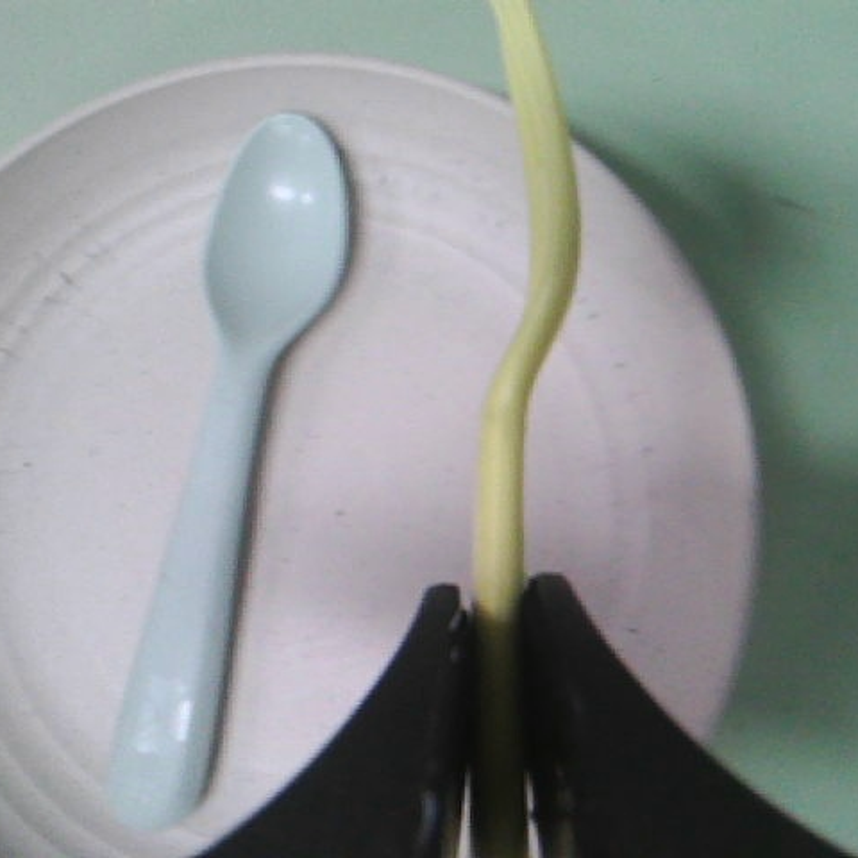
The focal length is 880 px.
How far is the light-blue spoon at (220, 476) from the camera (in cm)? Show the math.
True size ≈ 15.9 cm
Endpoints: (134, 824), (310, 120)
Size in pixels = sqrt((310 - 134)^2 + (824 - 120)^2) = 726 px
Depth = focal length * true size / size in pixels = 880 * 15.9 / 726 = 19.3 cm
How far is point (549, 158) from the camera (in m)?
0.123
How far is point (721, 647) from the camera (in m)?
0.176
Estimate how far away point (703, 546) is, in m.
0.186
